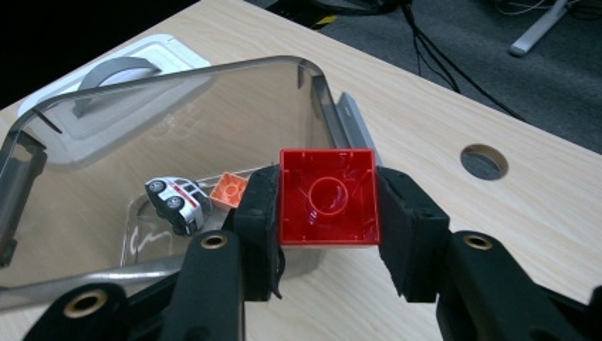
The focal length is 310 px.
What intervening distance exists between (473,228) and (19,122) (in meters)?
0.395

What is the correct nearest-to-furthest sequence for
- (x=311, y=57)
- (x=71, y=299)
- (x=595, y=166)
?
(x=71, y=299), (x=595, y=166), (x=311, y=57)

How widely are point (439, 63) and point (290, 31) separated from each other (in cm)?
112.5

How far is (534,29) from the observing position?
56.16 inches

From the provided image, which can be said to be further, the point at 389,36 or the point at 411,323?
the point at 389,36

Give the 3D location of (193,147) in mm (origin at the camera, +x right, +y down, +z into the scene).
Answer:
(-129, -28, 374)

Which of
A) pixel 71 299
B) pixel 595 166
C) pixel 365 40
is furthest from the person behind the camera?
pixel 365 40

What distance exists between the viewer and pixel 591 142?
1.104 m

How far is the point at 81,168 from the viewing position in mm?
367

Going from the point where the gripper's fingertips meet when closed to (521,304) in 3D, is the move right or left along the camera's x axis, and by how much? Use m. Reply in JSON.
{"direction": "right", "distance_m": 0.029}

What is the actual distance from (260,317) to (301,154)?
20.8 centimetres

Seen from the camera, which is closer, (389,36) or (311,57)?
(311,57)

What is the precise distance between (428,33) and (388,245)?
170.3cm

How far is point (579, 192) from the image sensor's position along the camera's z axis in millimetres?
311

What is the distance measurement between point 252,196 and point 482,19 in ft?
6.293

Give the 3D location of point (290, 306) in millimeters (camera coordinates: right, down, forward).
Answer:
(-9, 118, 267)

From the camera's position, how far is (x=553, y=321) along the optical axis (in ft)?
0.162

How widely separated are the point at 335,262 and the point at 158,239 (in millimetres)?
178

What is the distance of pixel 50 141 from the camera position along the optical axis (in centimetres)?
24.6

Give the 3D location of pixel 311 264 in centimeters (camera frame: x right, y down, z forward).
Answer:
(1.0, 8.5, 27.9)

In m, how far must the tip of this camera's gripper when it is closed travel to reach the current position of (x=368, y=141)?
0.121

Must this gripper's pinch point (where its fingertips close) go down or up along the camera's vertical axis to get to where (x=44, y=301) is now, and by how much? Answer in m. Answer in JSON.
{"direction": "down", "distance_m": 0.061}

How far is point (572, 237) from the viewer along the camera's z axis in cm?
28.5

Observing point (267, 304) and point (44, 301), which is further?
point (267, 304)

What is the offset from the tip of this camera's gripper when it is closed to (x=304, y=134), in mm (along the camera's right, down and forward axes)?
(-5, -41, 184)

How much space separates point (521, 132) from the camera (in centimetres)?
35.7

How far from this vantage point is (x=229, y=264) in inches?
2.53
